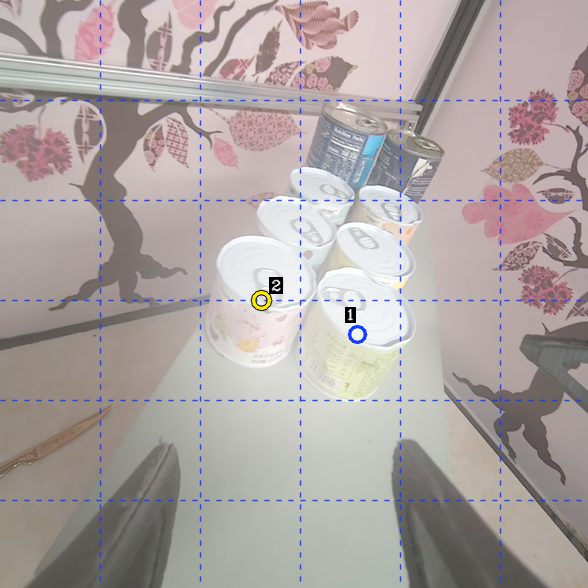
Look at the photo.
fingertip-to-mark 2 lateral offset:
left by 11 mm
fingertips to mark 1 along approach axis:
128 mm
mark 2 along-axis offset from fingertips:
137 mm
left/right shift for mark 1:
right by 53 mm
